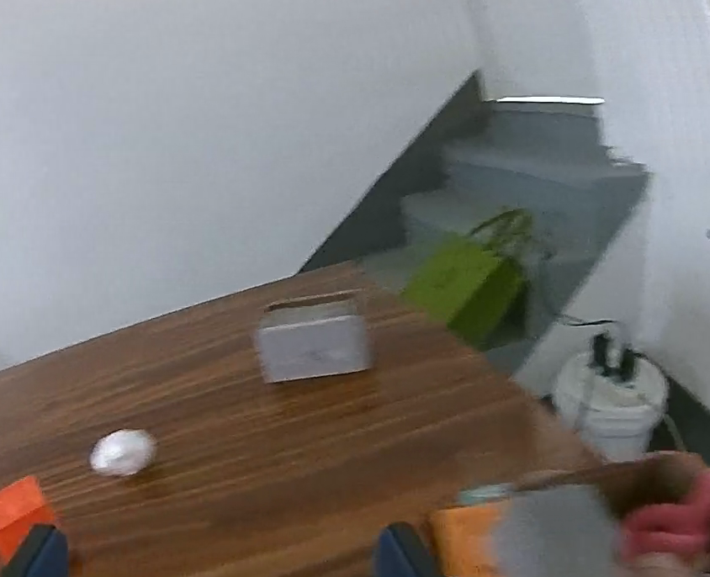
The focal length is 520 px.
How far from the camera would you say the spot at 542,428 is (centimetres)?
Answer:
Around 39.7 centimetres.
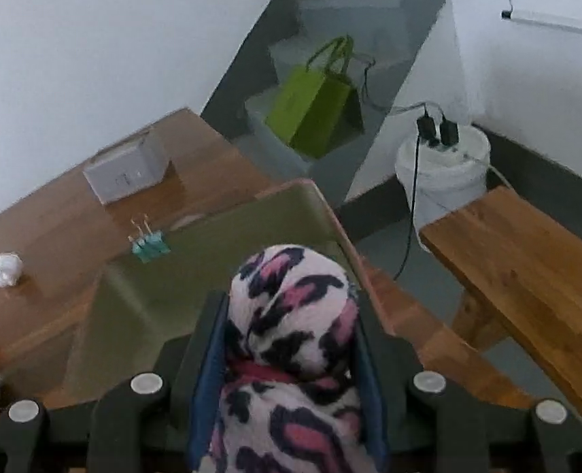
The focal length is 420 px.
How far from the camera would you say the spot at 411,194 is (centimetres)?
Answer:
Around 121.5 centimetres.
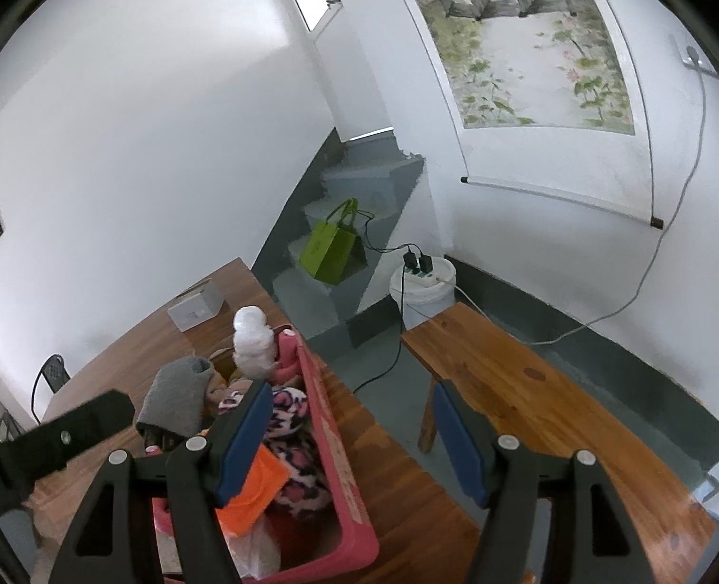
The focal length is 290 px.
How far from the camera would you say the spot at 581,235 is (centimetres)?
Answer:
Around 70.3 centimetres.
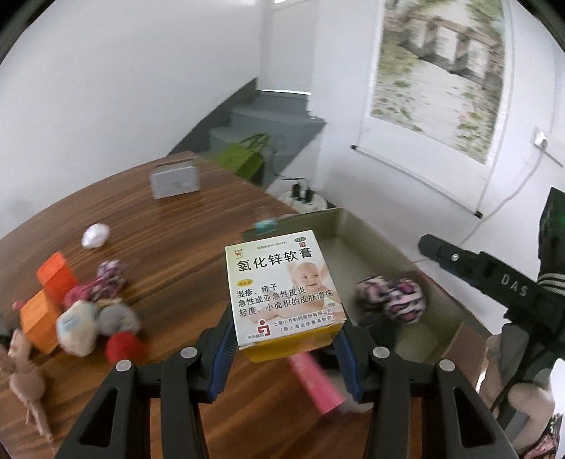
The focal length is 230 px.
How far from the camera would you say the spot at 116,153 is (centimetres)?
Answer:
Around 139.5 centimetres.
